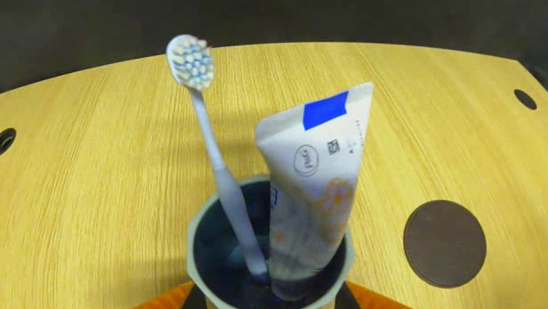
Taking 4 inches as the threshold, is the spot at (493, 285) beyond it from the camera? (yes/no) Yes.
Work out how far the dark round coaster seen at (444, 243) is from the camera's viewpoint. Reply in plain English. It's 9.1 inches away.
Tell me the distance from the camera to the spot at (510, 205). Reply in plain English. Looks like 10.1 inches.
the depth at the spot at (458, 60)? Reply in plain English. 17.9 inches.
